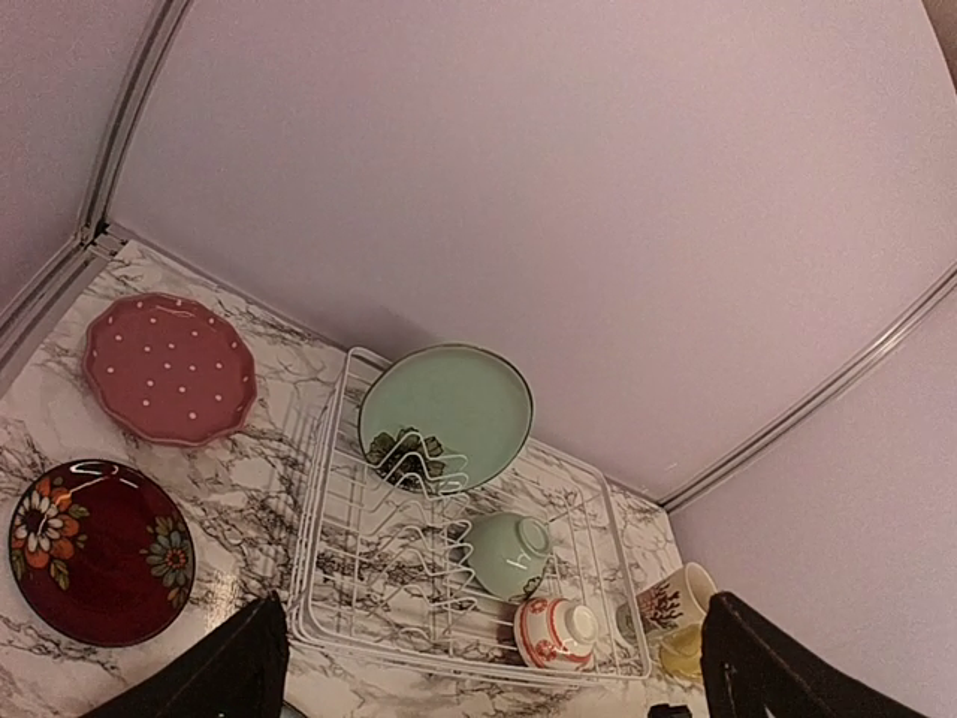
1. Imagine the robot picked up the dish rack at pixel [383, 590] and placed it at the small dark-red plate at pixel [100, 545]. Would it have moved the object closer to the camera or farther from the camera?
closer
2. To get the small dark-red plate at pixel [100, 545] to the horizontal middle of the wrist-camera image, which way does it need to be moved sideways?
right
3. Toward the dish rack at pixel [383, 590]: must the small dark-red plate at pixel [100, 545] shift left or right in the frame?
right
